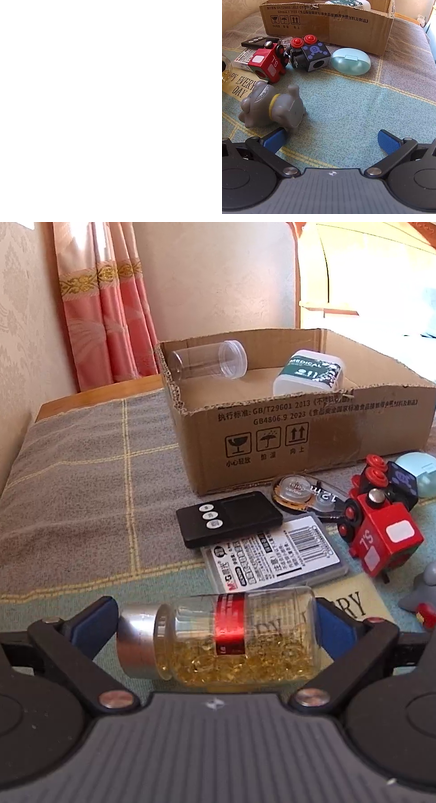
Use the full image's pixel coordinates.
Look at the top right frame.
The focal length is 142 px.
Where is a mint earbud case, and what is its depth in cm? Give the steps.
Pixel: (350, 61)
Edge pixels: (330, 58), (371, 65)
Size in pixels = sqrt((371 - 330)**2 + (65 - 58)**2) = 42 px
Real size ~ 5.9 cm
Depth = focal length * real size / size in pixels = 142 * 5.9 / 42 = 19.9 cm
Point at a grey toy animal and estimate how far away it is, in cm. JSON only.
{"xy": [274, 105], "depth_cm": 13.0}
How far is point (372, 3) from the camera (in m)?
0.348
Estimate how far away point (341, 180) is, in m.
0.051
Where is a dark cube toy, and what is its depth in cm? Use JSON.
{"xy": [310, 55], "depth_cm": 18.4}
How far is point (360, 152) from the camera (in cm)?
14.0
